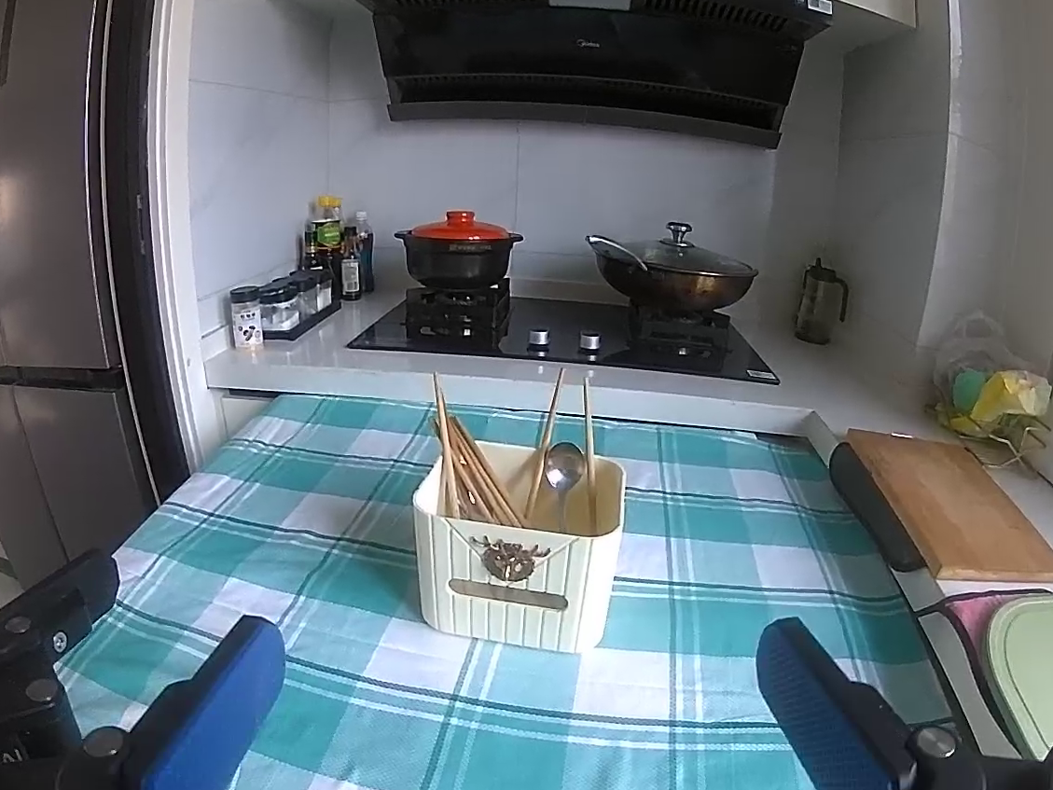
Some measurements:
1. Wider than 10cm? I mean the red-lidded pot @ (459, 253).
yep
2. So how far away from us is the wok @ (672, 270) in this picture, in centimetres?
That's 92.4cm.
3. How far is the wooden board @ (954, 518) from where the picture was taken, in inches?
Depth: 20.1in.
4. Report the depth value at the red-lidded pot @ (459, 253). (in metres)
1.018m.
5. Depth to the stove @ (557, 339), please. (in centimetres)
The camera is 103.7cm from the stove @ (557, 339).
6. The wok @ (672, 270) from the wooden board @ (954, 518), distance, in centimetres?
It's about 61.0cm.
